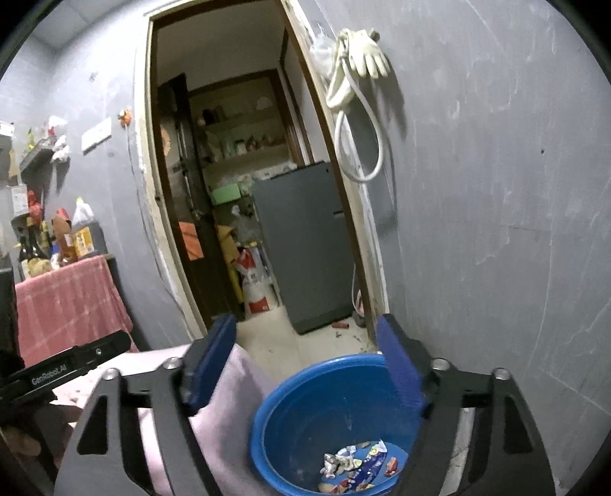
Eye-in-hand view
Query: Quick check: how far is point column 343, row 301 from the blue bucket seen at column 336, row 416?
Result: ~89.8 centimeters
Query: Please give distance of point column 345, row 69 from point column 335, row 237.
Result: ~81.9 centimeters
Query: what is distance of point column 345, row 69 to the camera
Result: ~56.4 centimeters
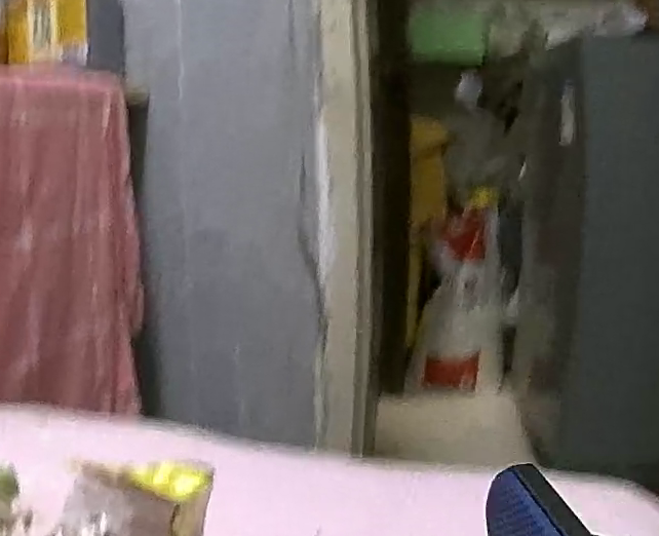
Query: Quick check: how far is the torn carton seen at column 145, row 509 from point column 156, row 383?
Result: ~58.5 centimeters
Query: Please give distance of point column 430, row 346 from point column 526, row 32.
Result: ~96.8 centimeters
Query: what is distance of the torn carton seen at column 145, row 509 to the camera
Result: ~23.3 centimeters
